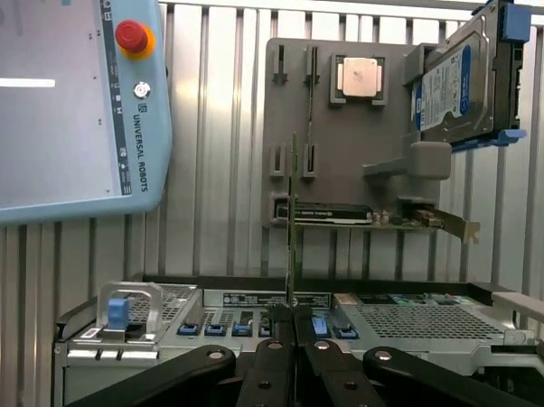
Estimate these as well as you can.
Determine whether the spot at pixel (78, 171) is positioned farther from the camera than the spot at pixel (364, 342). (yes/no) Yes
Determine whether the spot at pixel (284, 41) is positioned farther from the camera than the spot at pixel (511, 0). (yes/no) Yes
Determine whether the spot at pixel (173, 4) is positioned farther from the camera than the spot at pixel (115, 32). (yes/no) Yes
How far is the spot at pixel (77, 32) from me, looking through this camera? 37.1 cm
